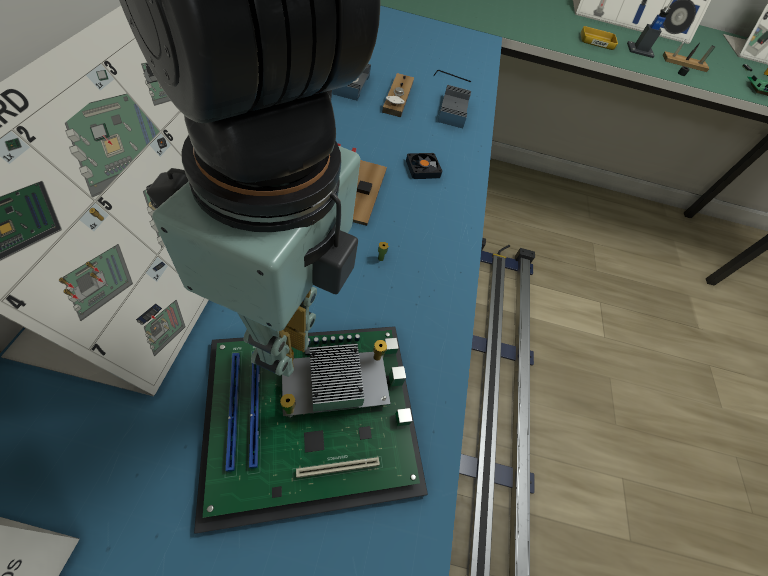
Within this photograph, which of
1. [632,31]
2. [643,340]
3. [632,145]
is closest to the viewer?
[632,31]

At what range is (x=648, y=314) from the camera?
171.5 cm

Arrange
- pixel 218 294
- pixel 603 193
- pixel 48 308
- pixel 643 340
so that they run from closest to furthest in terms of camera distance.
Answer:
pixel 218 294 < pixel 48 308 < pixel 643 340 < pixel 603 193

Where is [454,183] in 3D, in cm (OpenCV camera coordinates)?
(14.1, -20.9, 78.2)

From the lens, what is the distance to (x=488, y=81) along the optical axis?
103.7cm

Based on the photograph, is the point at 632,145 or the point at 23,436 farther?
the point at 632,145

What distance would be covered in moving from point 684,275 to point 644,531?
4.051 feet

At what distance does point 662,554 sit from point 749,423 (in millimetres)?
683

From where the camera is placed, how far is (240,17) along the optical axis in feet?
0.43

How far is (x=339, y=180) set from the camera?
0.817ft

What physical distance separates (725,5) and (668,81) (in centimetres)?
66.6

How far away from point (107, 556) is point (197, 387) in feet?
0.59

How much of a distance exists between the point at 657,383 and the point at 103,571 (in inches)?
69.40

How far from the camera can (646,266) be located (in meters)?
1.88

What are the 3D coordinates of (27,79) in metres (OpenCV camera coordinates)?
(-0.343, -0.201, 0.377)

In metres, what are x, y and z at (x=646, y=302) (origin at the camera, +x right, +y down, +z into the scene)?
(1.176, 0.065, 1.753)

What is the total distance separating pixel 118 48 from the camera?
1.507ft

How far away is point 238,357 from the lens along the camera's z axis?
487 millimetres

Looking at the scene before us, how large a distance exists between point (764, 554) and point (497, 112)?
78.47 inches

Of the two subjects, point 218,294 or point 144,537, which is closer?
point 218,294

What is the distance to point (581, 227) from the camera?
197.5cm

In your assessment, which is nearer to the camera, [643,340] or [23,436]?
[23,436]

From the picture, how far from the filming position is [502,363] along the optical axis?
1.48 meters
